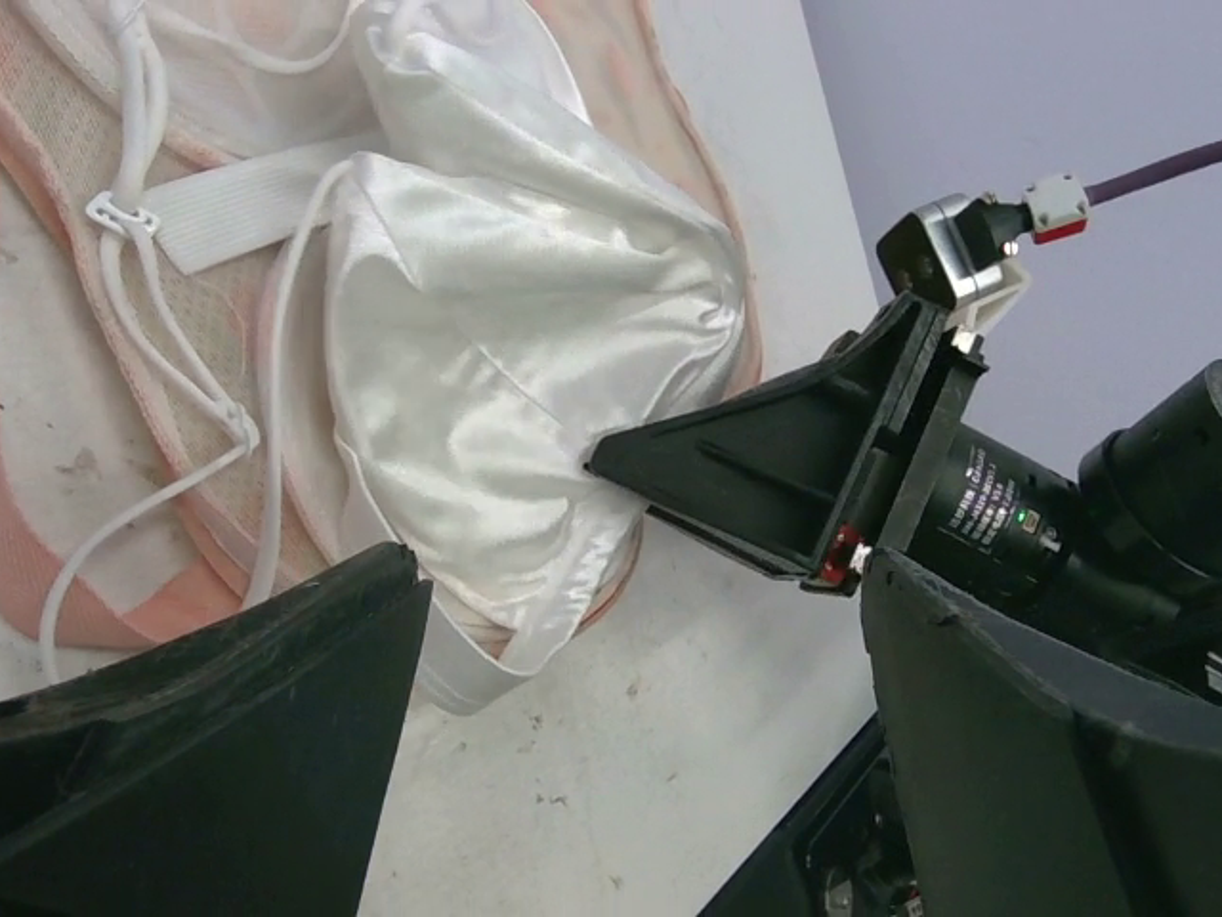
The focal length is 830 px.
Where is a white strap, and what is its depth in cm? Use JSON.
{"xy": [228, 209], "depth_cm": 23.1}
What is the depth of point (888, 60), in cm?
70.9
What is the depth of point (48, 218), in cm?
19.4
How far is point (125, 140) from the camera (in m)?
0.211
